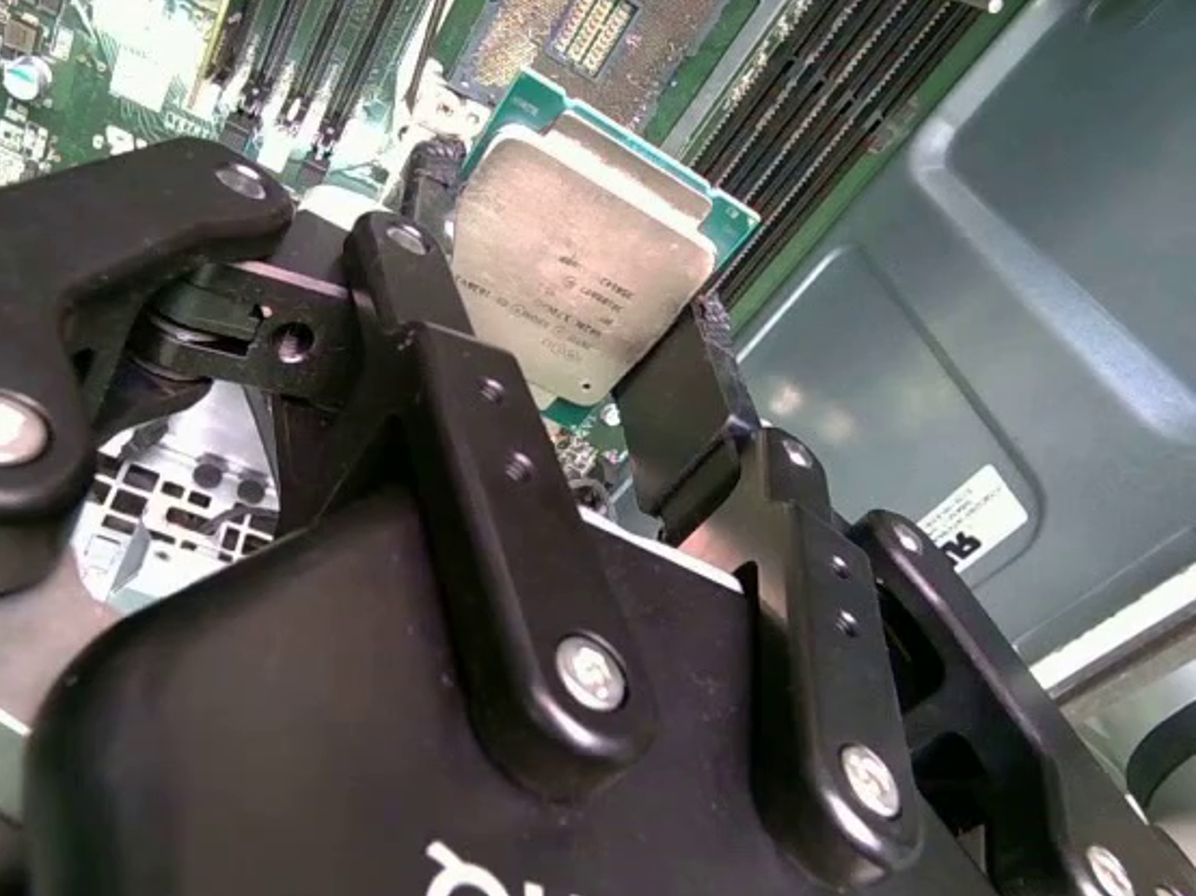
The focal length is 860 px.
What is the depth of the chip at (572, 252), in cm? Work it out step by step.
Physical size: about 4.4 cm
Edges: (465, 182), (674, 320)
Size in pixels = sqrt((674 - 465)^2 + (320 - 182)^2) = 250 px
Distance = focal length * physical size / size in pixels = 860 * 4.4 / 250 = 15.1 cm
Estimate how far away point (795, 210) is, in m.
0.242
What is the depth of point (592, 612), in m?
0.073
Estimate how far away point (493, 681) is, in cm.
6.6
